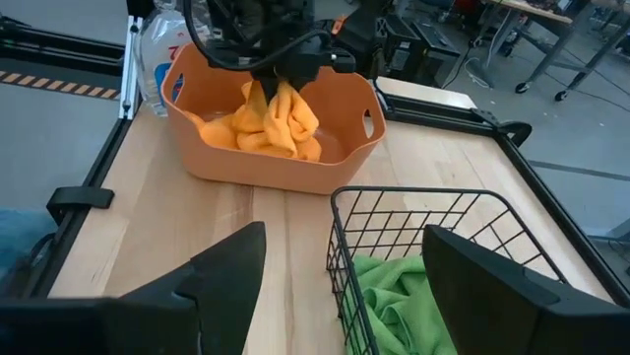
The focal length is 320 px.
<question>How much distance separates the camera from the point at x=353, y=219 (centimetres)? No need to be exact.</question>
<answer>45 centimetres</answer>
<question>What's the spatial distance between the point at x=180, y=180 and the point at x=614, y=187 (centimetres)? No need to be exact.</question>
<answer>308 centimetres</answer>
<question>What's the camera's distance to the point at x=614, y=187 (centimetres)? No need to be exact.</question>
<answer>235 centimetres</answer>
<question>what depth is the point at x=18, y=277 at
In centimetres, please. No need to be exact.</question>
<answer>27 centimetres</answer>
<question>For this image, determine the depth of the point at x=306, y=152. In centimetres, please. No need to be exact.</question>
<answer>44 centimetres</answer>
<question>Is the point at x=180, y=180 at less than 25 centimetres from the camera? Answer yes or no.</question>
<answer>No</answer>
